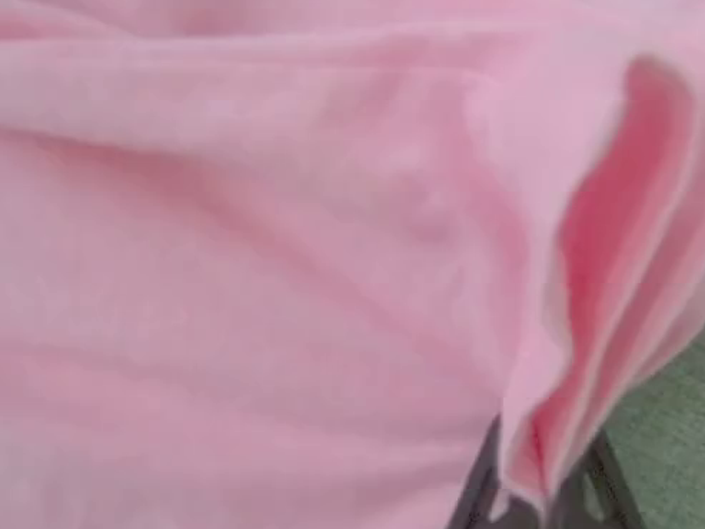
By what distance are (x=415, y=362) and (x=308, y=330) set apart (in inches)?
0.67

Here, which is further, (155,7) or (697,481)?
(155,7)

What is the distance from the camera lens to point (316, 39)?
0.377ft

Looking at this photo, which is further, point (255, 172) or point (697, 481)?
point (255, 172)

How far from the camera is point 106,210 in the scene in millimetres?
124

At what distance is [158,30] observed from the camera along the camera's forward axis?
127mm

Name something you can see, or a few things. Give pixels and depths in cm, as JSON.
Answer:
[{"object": "shorts", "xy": [106, 256], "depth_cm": 12.3}]

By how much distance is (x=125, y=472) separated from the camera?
0.384 feet

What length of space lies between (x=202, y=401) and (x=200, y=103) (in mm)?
44

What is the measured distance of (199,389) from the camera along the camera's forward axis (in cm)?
11.7

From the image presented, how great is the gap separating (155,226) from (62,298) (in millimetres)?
18

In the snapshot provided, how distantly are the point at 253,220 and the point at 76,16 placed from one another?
0.135 ft

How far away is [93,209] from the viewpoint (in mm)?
124

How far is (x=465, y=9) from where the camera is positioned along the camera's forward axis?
11.3cm

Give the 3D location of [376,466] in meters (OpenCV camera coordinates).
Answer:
(0.003, 0.030, 0.105)

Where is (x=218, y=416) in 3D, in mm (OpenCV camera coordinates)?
(-20, 23, 115)

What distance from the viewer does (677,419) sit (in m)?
0.10
